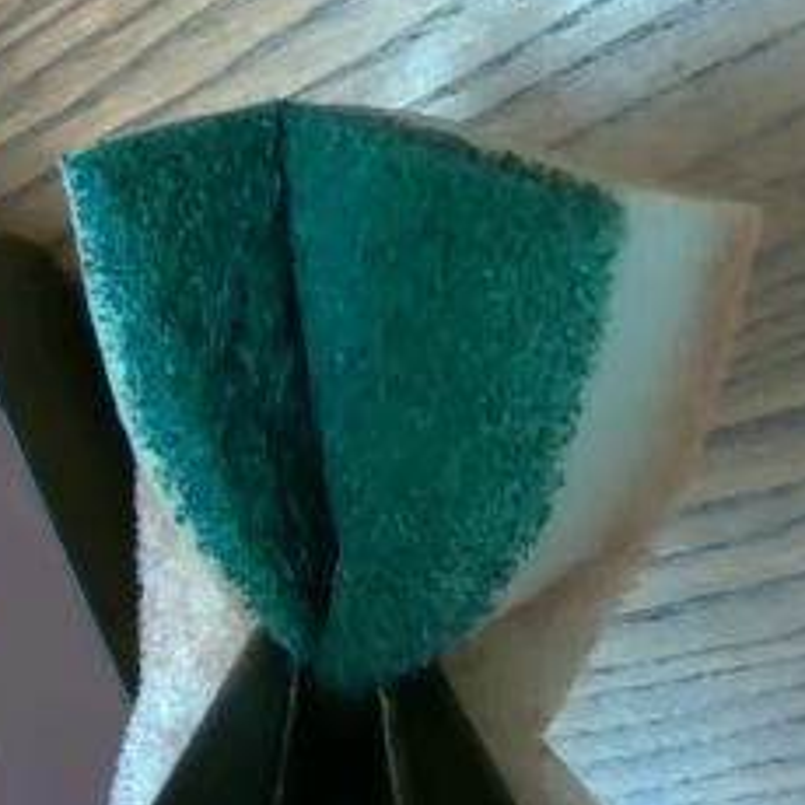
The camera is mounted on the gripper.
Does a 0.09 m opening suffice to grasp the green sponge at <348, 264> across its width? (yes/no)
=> Yes
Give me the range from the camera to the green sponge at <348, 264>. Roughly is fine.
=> 3 in
